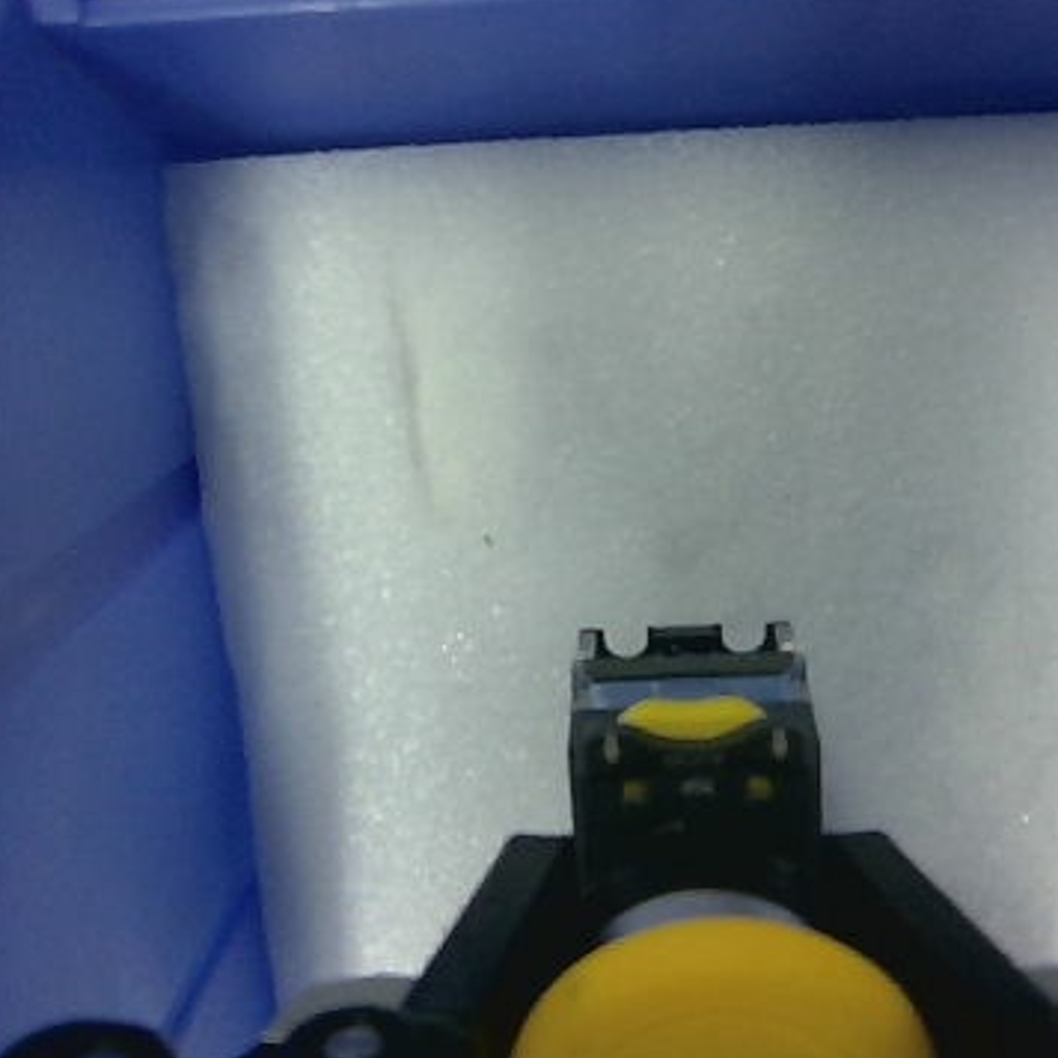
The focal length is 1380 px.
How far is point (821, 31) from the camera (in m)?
0.198
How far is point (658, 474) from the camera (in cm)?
23.5
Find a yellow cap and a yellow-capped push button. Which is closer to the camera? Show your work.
Yellow cap: pixel (711, 1017), depth ≈ 11.7 cm
Yellow-capped push button: pixel (685, 720), depth ≈ 15.6 cm
Comparison: 11.7 < 15.6
Closer: yellow cap
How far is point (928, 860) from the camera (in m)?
0.247
